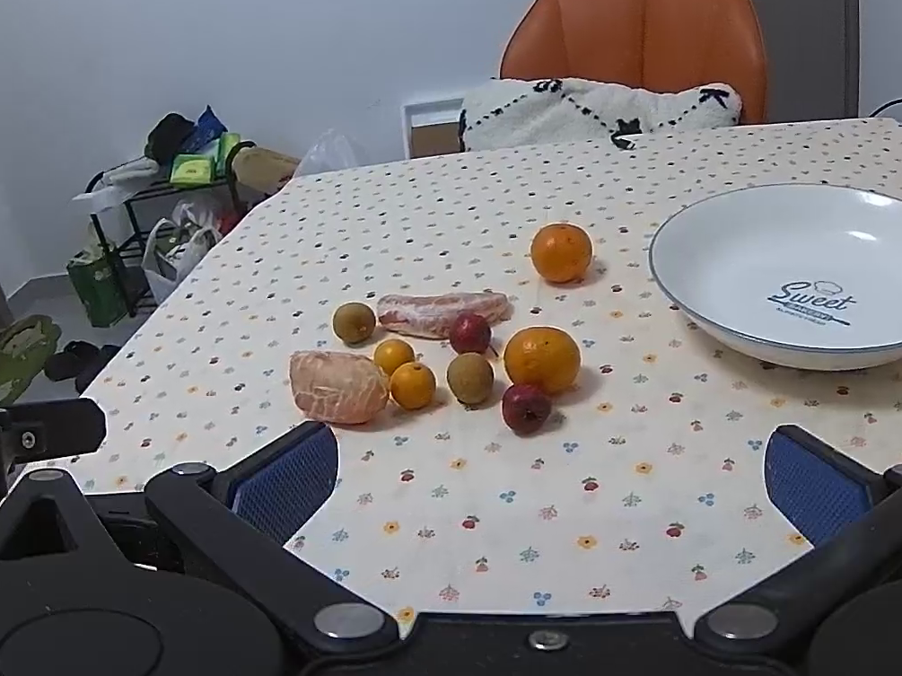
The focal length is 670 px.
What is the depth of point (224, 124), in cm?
195.6
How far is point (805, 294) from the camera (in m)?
0.397
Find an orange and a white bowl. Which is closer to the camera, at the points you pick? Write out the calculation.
Orange: at (540, 356), depth ≈ 33.6 cm
White bowl: at (800, 276), depth ≈ 41.6 cm
Comparison: 33.6 < 41.6
Answer: orange
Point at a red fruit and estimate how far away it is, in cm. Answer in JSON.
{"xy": [526, 405], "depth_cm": 32.1}
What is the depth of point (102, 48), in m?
1.821
